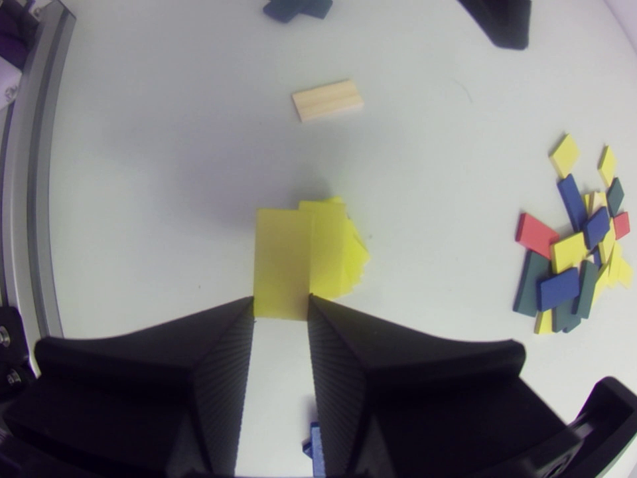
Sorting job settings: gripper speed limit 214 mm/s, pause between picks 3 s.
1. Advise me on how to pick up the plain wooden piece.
Grip it gently by its two long edges, since it lies flat and has clear space around it.
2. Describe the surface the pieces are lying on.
A plain, pale whitish surface
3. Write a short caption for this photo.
A dark two-fingered gripper holds a block above a pale surface scattered with colourful pieces.
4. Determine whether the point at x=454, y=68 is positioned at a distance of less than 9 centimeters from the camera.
no
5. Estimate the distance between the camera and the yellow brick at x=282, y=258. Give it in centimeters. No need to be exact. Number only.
13
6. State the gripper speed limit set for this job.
The gripper speed limit is 214 mm/s.
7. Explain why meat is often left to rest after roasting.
Resting lets the juices redistribute, so the meat stays moist when it is carved.
